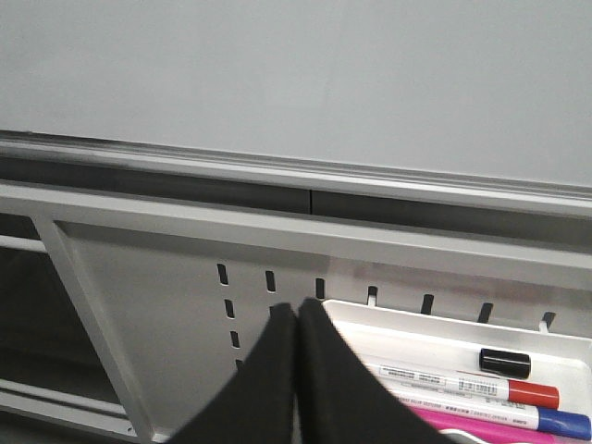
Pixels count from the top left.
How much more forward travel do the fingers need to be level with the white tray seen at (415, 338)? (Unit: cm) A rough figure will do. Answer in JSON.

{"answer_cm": 19}

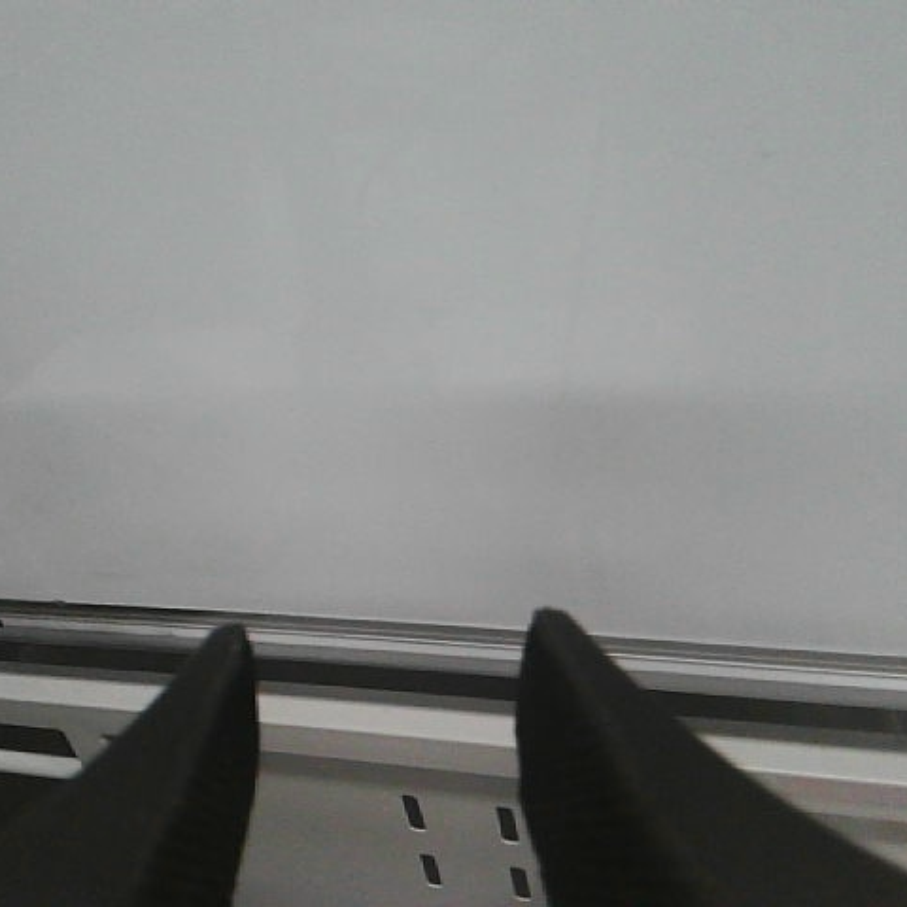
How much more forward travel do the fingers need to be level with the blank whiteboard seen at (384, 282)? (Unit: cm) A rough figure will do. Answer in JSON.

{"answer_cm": 15}

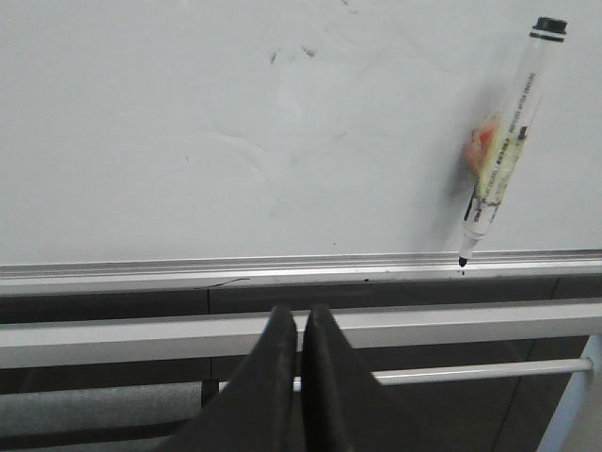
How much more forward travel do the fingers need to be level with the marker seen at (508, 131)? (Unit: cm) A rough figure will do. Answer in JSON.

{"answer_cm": 14}

